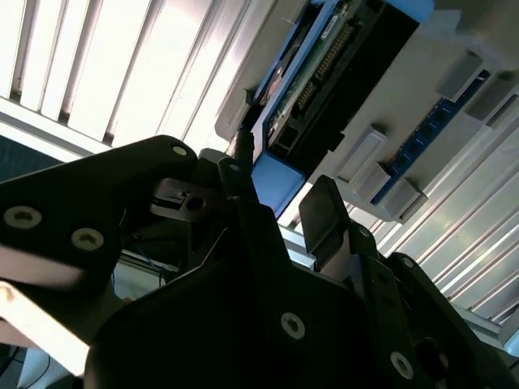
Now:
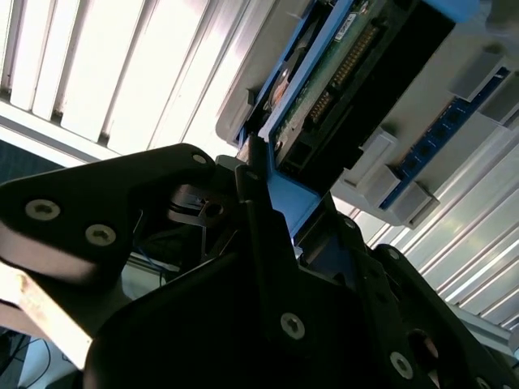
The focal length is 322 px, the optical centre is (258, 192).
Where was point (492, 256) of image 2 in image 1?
[481, 251]
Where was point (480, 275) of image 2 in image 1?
[470, 270]
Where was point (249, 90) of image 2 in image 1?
[247, 90]
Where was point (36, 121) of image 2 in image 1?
[45, 121]
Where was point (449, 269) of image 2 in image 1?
[440, 264]
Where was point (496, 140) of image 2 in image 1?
[481, 139]
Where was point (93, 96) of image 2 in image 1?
[99, 97]
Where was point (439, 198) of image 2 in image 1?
[429, 194]
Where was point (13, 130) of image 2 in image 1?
[22, 129]
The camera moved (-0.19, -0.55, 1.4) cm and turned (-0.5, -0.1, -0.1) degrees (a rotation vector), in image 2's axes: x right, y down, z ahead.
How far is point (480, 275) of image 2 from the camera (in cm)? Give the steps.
Same point in image 1: (470, 270)
Lens distortion: small
Without the rotation = (470, 270) rotated by (0.5, 0.1, 0.1) degrees = (470, 267)
Disparity in x = 470 - 480 = -10 px
Pixels from centre = 470 - 258 = 212 px
Depth = (focal length * move right - pixels from centre * move ahead) / disparity = (322 * (-0.19) - 212 * 1.4) / (-10) = (-61.18 - 296.8) / (-10) = -357.98 / (-10) = 35.8 cm
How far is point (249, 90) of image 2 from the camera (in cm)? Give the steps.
Same point in image 1: (247, 90)
Lens distortion: small
Without the rotation = (247, 90) rotated by (0.5, 0.1, 0.1) degrees = (248, 87)
Disparity in y = 87 - 90 = -3 px, too small to triangulate
Estimated depth: about 24.9 cm
